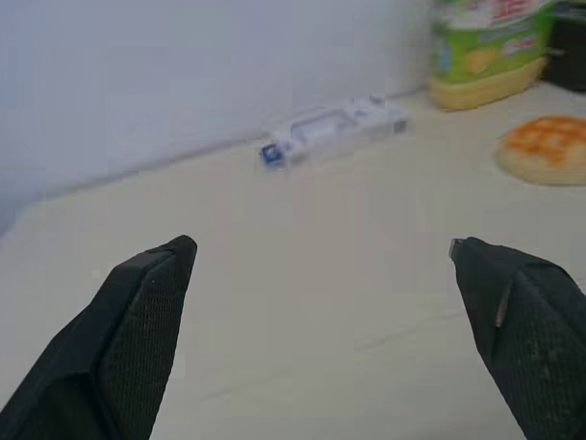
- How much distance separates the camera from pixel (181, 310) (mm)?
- Around 92 mm.
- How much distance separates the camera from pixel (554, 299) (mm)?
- Around 65 mm.
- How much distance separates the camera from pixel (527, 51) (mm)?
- Around 488 mm.
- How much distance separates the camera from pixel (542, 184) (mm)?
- Around 356 mm.
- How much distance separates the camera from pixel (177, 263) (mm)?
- Around 90 mm.
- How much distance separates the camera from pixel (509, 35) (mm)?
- Around 465 mm.
